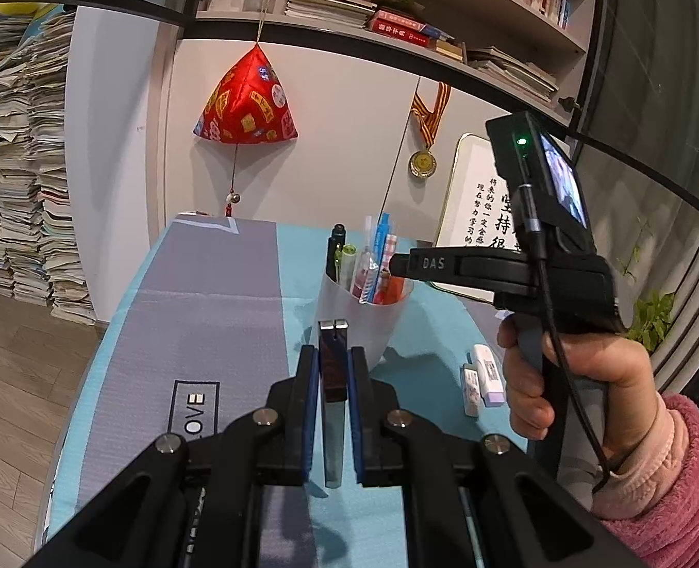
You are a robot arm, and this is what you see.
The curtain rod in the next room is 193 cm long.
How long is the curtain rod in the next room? The curtain rod in the next room is 193 cm long.
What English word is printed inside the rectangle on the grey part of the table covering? The word "LOVE"
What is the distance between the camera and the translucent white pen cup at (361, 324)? 24.0 centimetres
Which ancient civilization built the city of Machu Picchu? The Inca
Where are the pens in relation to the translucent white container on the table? The pens are standing in the translucent white container.
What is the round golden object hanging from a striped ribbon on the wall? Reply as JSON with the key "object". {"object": "medal"}
